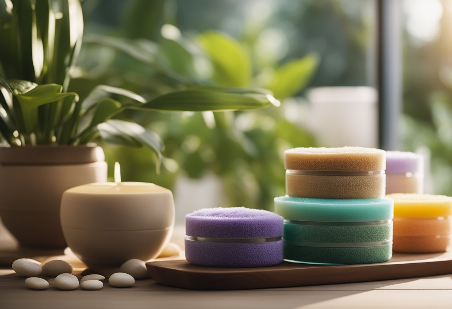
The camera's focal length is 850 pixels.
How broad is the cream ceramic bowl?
9.5 cm
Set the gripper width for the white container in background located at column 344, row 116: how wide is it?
11.7 cm
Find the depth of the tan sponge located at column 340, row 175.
70.8 cm
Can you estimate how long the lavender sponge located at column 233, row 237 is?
7.7 cm
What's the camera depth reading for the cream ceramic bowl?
71.5 cm
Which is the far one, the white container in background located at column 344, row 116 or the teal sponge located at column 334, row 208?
the white container in background
